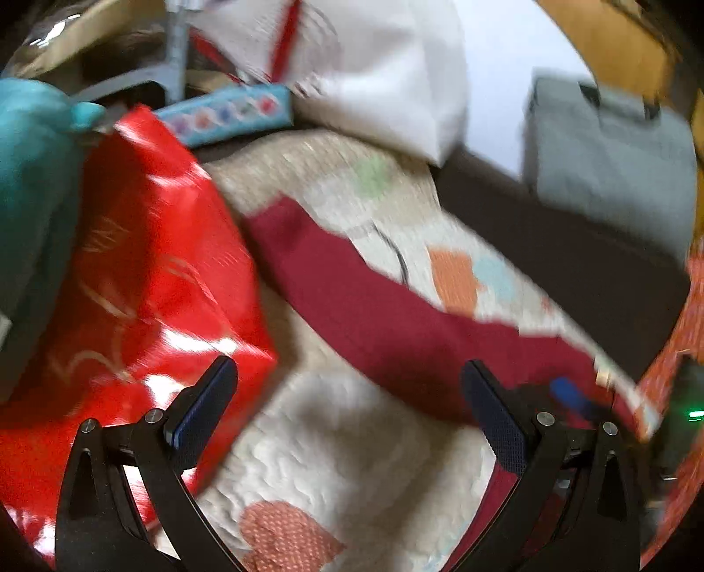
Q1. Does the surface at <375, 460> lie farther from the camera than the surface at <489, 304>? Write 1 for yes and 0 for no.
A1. 0

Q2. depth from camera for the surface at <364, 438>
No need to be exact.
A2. 21 cm

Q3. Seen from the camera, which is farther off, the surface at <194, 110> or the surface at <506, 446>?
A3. the surface at <194, 110>

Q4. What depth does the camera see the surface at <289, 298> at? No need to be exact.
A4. 27 cm

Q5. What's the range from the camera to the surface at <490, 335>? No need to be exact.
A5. 29 cm

